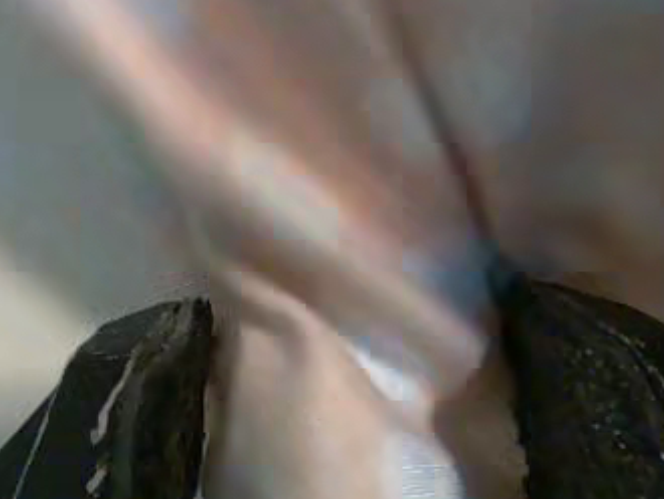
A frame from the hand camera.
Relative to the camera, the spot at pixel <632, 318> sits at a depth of 8.6 cm.
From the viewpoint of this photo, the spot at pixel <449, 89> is 8.7 cm away.
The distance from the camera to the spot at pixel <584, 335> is 8.0 cm.
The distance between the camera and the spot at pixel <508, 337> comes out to 9.6 cm.
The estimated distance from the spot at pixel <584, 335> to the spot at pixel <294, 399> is 3.3 cm.
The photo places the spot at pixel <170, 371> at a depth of 8.3 cm.
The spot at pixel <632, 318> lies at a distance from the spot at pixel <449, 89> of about 3.0 cm.
